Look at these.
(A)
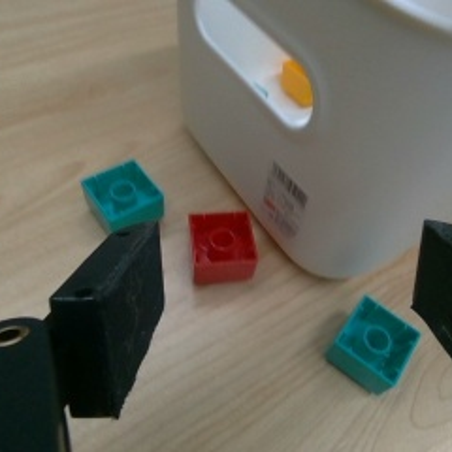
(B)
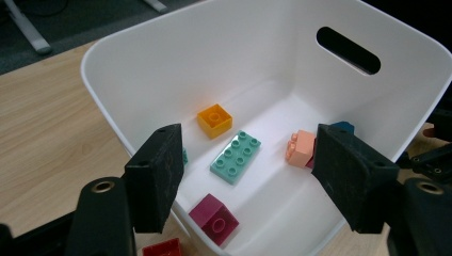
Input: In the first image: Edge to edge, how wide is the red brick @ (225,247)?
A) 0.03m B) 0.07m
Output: A)
